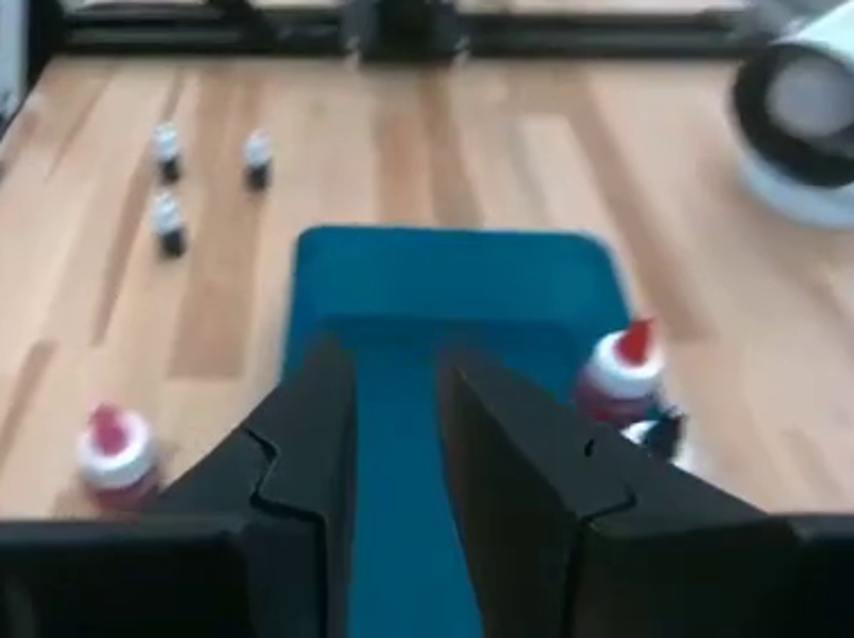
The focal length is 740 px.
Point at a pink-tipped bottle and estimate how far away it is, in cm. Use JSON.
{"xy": [617, 392], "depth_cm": 32.6}
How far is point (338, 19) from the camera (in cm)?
77.7
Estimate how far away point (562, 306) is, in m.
0.469
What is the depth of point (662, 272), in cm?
51.6
